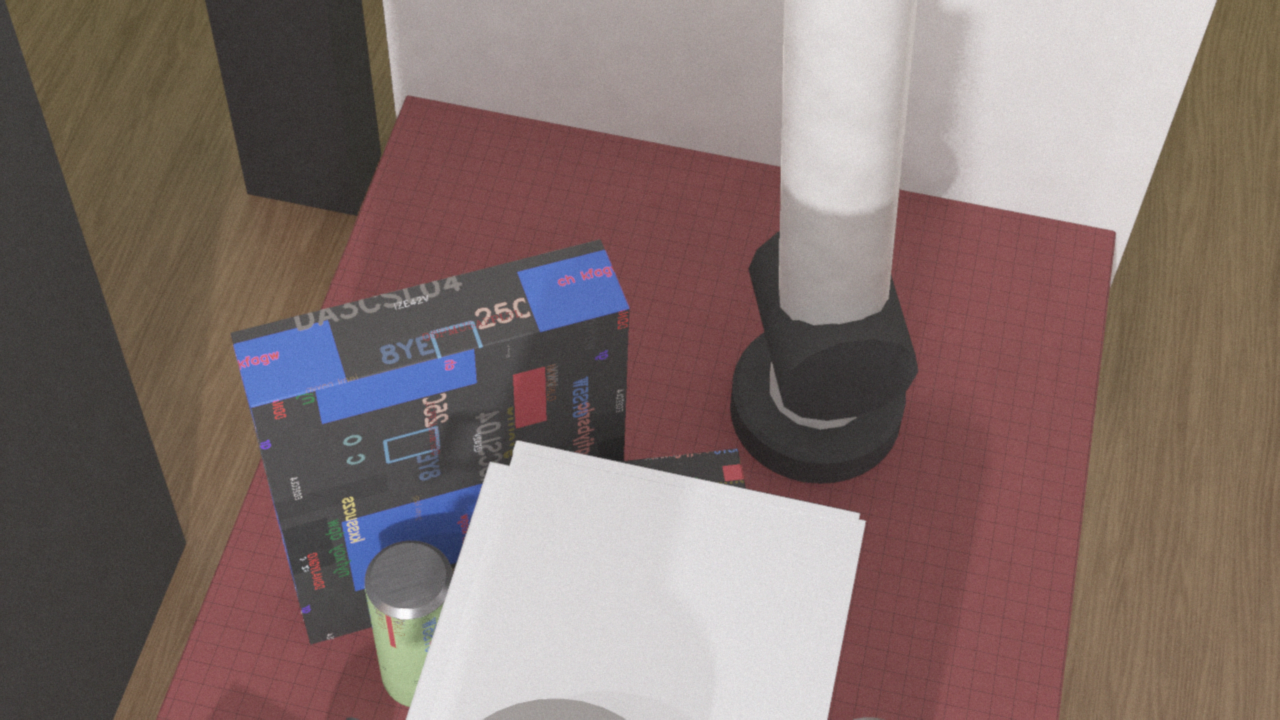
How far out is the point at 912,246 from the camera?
1.502 meters

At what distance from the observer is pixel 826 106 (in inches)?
42.96

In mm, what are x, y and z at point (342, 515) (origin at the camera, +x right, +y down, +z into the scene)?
(-178, 93, 1184)

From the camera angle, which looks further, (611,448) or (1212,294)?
(1212,294)

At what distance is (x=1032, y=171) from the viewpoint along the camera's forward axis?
1483 mm

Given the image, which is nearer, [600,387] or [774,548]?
[774,548]

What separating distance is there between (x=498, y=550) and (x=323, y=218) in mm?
1768

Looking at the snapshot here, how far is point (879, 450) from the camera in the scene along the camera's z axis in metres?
1.368

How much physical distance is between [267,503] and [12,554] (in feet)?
2.026

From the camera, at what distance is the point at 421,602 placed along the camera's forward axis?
3.840 feet

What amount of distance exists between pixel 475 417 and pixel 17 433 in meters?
0.833

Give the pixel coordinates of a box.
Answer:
(426, 410)

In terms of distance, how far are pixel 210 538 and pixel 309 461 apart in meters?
1.308

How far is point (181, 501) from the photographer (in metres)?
2.410

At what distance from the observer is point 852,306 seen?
4.096 feet

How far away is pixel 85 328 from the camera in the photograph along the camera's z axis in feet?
6.349

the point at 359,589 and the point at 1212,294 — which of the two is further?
the point at 1212,294

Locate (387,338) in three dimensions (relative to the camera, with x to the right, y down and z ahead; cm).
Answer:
(-14.0, -1.2, 109.2)
